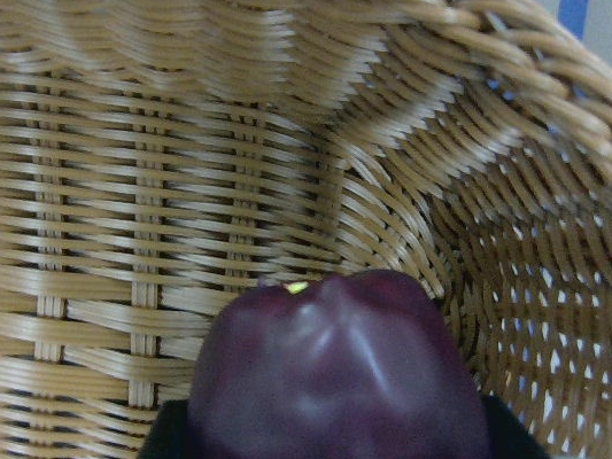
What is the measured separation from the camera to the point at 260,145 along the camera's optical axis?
180 mm

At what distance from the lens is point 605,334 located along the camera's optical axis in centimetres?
15.2

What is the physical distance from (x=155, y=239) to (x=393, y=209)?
0.272 ft

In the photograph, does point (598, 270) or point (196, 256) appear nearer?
point (598, 270)

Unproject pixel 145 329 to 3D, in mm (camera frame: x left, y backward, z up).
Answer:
(55, -183, -35)

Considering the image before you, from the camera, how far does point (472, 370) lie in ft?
0.66

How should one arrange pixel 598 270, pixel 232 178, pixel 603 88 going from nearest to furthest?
pixel 603 88 < pixel 598 270 < pixel 232 178

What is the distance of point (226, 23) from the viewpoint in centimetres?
14.0

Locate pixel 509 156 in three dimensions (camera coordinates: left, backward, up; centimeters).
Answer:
(-5.7, -15.0, 2.0)

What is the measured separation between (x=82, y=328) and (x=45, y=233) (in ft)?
0.11

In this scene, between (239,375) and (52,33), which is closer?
(239,375)

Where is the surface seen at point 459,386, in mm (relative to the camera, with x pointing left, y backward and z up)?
(-38, -132, -38)

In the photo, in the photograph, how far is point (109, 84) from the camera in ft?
0.56

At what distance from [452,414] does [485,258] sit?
0.236 ft

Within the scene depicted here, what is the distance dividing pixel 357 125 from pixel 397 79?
0.03 m

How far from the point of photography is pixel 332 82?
15.8 cm

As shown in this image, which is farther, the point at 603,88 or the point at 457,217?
the point at 457,217

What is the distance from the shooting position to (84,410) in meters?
0.19

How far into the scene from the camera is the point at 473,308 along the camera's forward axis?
0.19m

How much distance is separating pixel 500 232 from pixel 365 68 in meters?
0.07

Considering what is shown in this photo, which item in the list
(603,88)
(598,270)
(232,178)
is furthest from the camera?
(232,178)

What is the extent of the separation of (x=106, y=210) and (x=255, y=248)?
2.04 inches

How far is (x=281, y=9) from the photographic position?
0.428 feet
